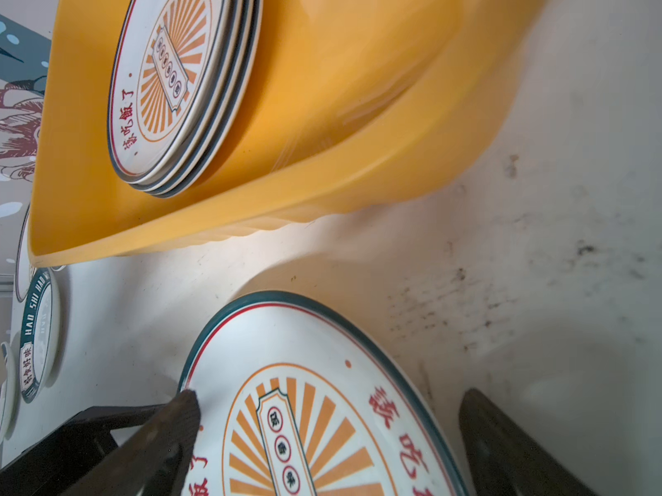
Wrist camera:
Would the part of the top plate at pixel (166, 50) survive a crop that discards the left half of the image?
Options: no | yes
no

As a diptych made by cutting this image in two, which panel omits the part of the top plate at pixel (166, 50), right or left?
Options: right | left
right

